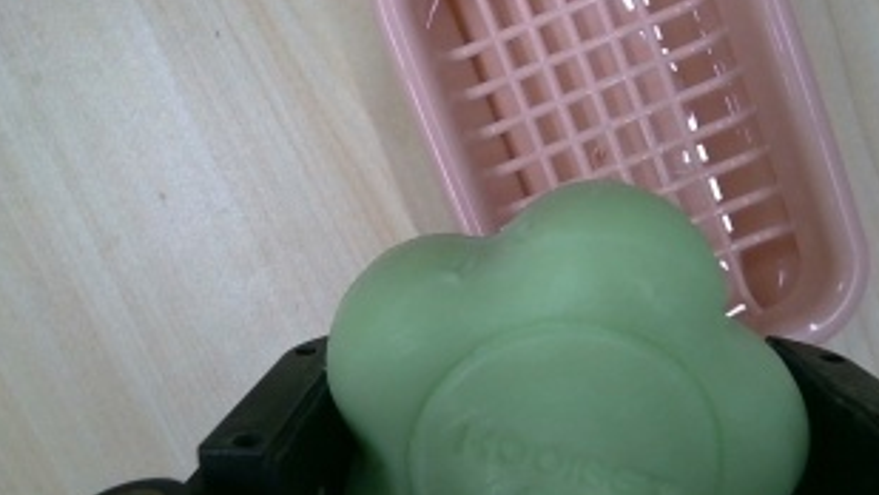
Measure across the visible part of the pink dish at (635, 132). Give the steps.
Real size ≈ 8.8 cm
Edge pixels: (439, 163), (837, 163)
Size in pixels = 837 - 439 = 398 px
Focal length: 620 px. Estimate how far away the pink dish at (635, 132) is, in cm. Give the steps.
Depth = focal length · real size / size in pixels = 620 · 8.8 / 398 = 13.7 cm
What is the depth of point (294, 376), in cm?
8.1
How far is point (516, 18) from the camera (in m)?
0.15
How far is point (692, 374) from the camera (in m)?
0.07
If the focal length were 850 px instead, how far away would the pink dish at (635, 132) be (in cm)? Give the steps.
Depth = focal length · real size / size in pixels = 850 · 8.8 / 398 = 18.8 cm
